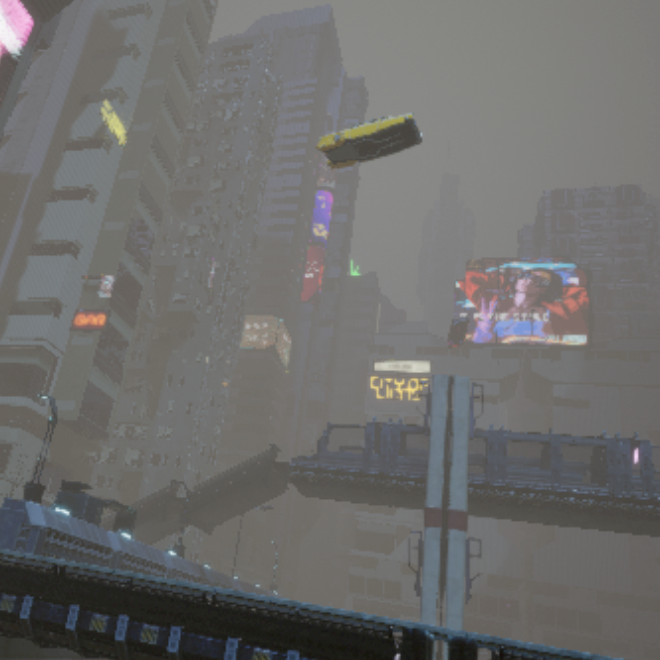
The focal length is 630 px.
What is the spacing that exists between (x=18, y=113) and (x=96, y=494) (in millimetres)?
41482

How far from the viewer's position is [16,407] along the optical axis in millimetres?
46880

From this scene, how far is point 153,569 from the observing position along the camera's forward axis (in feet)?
94.8

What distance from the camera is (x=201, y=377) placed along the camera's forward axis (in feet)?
225

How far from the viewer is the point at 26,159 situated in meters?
59.8

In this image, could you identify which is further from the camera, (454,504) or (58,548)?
(454,504)

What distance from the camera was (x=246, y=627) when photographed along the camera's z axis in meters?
13.2

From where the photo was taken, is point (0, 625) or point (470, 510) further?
point (470, 510)

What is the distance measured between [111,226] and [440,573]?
41470mm

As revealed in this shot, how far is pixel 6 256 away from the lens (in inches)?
2141

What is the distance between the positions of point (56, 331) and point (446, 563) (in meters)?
35.5

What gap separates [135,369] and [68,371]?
19817mm

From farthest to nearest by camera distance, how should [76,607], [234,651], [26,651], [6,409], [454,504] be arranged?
1. [6,409]
2. [454,504]
3. [26,651]
4. [76,607]
5. [234,651]

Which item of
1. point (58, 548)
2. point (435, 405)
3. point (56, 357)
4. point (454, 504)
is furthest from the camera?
point (56, 357)

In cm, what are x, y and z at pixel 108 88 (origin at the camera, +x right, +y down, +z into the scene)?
(-2263, -2438, 6196)

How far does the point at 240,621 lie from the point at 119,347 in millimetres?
47070

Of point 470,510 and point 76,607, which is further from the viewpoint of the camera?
point 470,510

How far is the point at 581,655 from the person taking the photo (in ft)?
38.9

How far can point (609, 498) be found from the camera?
3682cm

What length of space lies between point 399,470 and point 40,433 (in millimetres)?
30798

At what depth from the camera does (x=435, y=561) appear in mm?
35407

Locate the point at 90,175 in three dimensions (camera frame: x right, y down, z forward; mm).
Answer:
(-22639, -14478, 56924)

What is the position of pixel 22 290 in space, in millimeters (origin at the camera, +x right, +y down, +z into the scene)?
(-27222, -3506, 52221)
